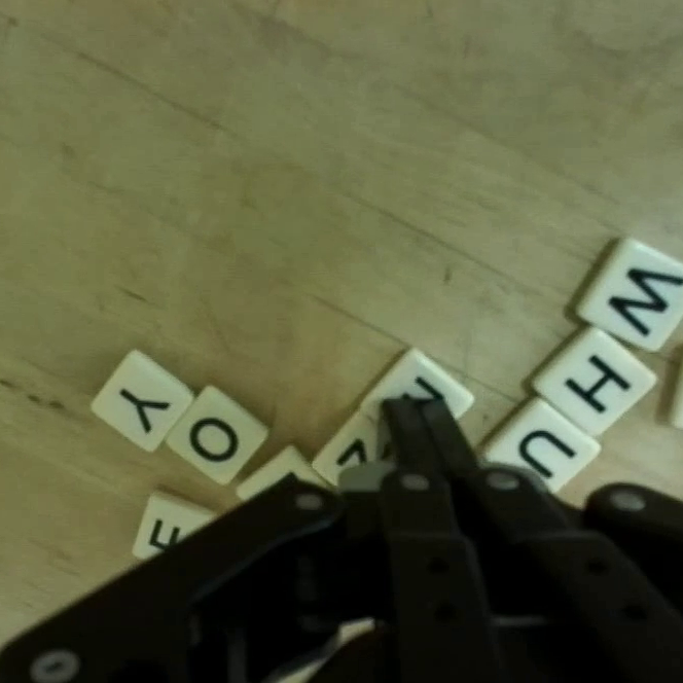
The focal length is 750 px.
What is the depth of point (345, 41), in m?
0.151
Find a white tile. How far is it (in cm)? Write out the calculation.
Position in the image: (645, 289)
Edges: (616, 336), (666, 255)
Apparent size = sqrt((666 - 616)**2 + (336 - 255)**2) = 95 px
Actual size ~ 1.9 cm
Distance = focal length * actual size / apparent size = 750 * 1.9 / 95 = 15.0 cm
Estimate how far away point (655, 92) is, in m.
0.147
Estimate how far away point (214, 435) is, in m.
0.177
